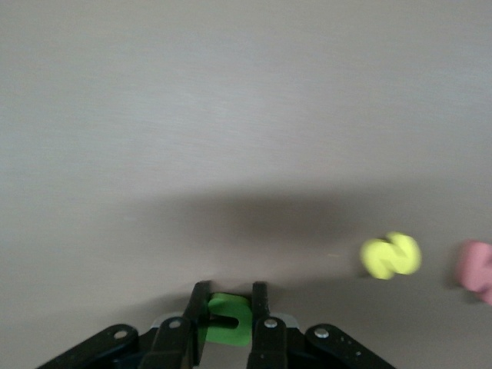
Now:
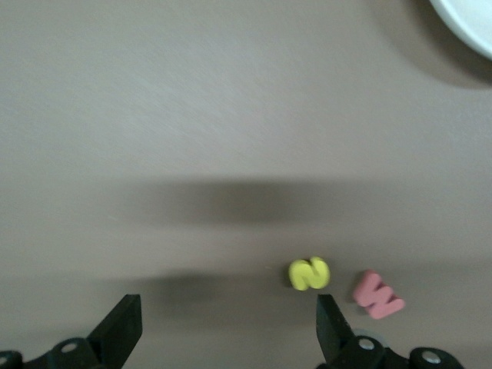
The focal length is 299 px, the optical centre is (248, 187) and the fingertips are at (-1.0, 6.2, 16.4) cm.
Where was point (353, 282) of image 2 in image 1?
[452, 259]
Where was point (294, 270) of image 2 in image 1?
[368, 254]
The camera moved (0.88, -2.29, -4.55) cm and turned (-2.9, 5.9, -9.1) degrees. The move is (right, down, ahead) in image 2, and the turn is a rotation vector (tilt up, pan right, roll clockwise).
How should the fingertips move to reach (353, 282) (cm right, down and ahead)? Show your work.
Match in image 1: (452, 259)
Lens distortion: small
With the camera's turn undone = (452, 259) rotated by (2.9, -5.9, 9.1) degrees = (396, 266)
Shift in x = 396 - 353 = 43 px
Pixels from centre = 396 - 248 = 148 px
Depth = (focal length * move right - pixels from centre * move ahead) / shift = (299 * 0.88 - 148 * (-4.55)) / 43 = (263.12 - (-673.4)) / 43 = 936.52 / 43 = 21.8 cm
Right of the camera = (x - centre x) * depth / focal length = (353 - 248) * 21.8 / 299 = 7.7 cm
Down from the camera = (y - centre y) * depth / focal length = (282 - 187) * 21.8 / 299 = 6.9 cm
Offset = (right, down, depth) - fingertips = (7.7, 6.9, 21.8) - (-1.0, 6.2, 16.4) = (8.7, 0.7, 5.4) cm
If I closed now, would that point be between the fingertips? no
